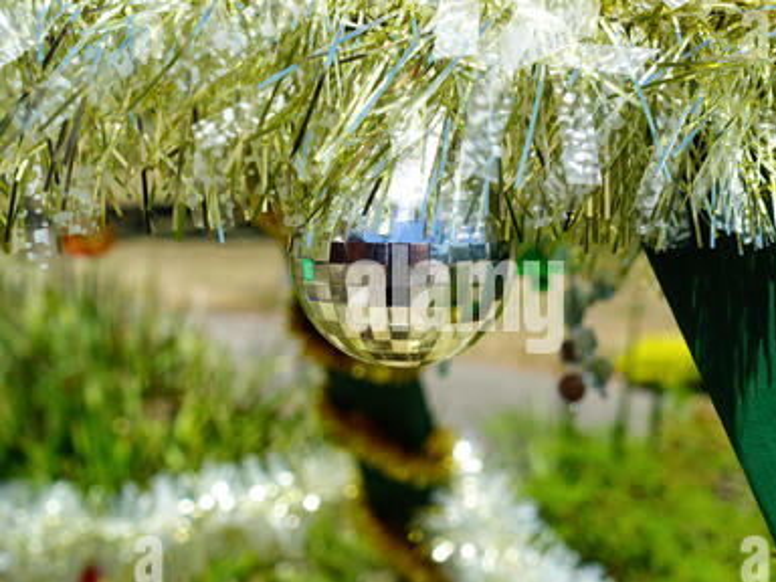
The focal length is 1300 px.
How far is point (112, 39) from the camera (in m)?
0.39
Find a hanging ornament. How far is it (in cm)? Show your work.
Position in the image: (407, 255)
Opposite edges: (350, 354), (483, 132)
Span in the image = √((483 - 350)² + (354 - 132)²) = 259 px
Real span ≈ 8.0 cm
Depth = focal length · real span / span in the image = 1300 · 8.0 / 259 = 40.2 cm
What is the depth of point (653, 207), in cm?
39.7
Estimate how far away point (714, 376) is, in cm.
41.0
